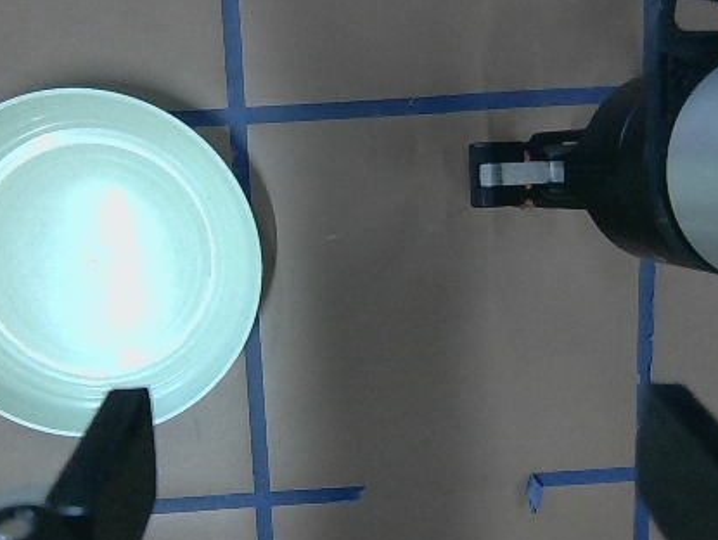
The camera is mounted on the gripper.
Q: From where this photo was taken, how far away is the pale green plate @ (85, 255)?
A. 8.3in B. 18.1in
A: B
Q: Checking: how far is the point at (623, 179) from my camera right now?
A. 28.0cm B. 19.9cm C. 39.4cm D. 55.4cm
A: A
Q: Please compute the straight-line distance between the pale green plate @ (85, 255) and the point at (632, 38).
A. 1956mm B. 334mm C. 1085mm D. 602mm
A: B
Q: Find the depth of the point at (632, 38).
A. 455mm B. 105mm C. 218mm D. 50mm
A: A
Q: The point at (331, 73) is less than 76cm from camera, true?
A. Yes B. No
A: A
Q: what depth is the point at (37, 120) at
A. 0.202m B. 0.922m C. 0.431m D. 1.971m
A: C
